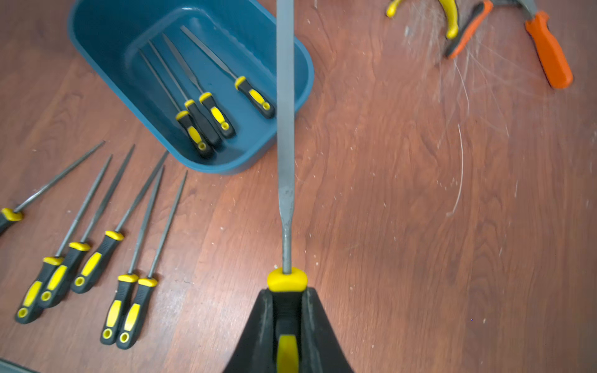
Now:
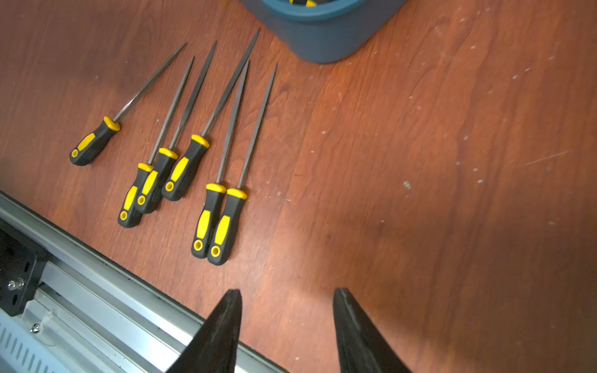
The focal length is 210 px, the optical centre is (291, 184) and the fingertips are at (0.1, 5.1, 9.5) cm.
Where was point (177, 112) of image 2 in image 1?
[91, 206]
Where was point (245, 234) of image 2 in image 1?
[155, 315]
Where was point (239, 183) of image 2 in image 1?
[150, 272]
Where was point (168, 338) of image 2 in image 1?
out of view
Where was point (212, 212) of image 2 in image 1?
[123, 301]
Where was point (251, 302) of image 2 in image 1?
out of view
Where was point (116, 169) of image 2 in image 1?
[14, 260]
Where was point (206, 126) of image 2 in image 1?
[121, 221]
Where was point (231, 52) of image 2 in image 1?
[148, 156]
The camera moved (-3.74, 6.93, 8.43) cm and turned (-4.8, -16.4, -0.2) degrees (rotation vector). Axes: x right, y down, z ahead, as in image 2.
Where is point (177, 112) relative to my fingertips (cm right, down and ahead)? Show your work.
Same point in image 1: (91, 206)
Lens distortion: small, but non-square pixels can throw off triangulation
Depth by eye ≈ 21.9 cm
Right of the camera ≈ -12.0 cm
Down from the camera ≈ -7.0 cm
Offset = (right, down, depth) - fingertips = (-12.0, -7.0, 21.9) - (0.1, 5.1, 9.5) = (-12.1, -12.1, 12.4) cm
Between the fingers? no
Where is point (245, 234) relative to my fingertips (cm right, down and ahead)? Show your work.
Same point in image 1: (155, 315)
Lens distortion: small, but non-square pixels can throw off triangulation
Depth by eye ≈ 18.7 cm
Right of the camera ≈ -4.1 cm
Down from the camera ≈ 4.2 cm
Offset = (right, down, depth) - fingertips = (-4.1, 4.2, 18.7) - (0.1, 5.1, 9.5) = (-4.2, -0.9, 9.2) cm
Between the fingers? no
